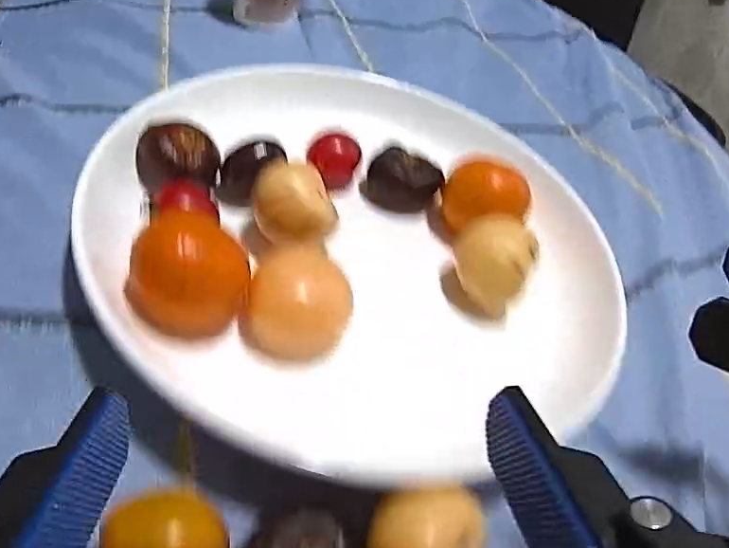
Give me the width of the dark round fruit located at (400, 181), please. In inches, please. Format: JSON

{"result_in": 1.5}

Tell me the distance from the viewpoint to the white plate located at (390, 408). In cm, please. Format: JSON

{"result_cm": 21.9}

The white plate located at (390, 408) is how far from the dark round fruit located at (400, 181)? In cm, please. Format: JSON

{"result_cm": 12.2}

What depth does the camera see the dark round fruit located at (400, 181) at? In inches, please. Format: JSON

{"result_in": 11.5}

